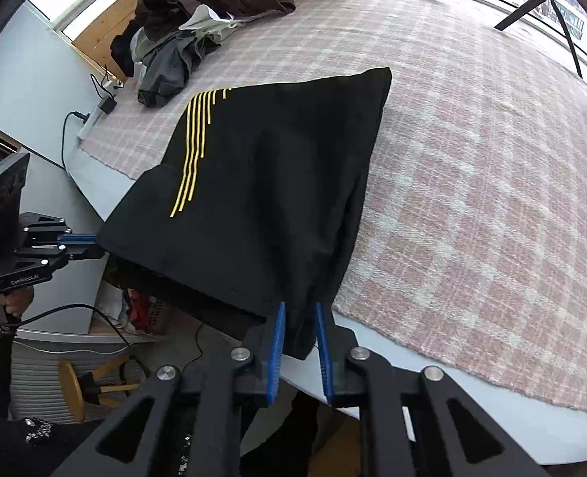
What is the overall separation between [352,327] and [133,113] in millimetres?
522

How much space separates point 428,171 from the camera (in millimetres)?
162

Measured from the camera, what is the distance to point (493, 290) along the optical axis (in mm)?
123

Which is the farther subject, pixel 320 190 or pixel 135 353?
pixel 135 353

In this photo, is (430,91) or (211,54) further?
(211,54)

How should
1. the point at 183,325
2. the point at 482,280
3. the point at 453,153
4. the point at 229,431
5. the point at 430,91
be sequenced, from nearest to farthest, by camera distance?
the point at 229,431
the point at 482,280
the point at 453,153
the point at 430,91
the point at 183,325

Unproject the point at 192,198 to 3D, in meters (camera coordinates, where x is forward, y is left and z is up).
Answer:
(0.199, 0.088, 0.035)

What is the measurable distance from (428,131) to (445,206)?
0.07 m

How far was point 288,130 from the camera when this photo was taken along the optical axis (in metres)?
0.19

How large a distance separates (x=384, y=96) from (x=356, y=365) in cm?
18.5

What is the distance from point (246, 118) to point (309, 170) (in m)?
0.10

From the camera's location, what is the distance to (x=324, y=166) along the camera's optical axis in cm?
17.0

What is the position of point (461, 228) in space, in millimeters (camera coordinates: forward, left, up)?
(143, -118, 7)

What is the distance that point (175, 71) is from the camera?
11.46 inches

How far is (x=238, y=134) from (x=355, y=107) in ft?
0.35

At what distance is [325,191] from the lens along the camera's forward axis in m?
0.16

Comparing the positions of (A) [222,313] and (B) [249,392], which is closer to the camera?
(B) [249,392]

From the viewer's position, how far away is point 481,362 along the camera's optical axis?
0.11 meters

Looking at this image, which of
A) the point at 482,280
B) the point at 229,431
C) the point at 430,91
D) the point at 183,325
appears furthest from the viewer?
the point at 183,325

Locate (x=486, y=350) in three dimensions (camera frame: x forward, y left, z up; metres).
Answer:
(0.113, -0.130, -0.076)

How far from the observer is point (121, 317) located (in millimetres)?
891

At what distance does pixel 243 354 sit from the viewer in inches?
2.88

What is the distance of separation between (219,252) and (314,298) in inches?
2.94
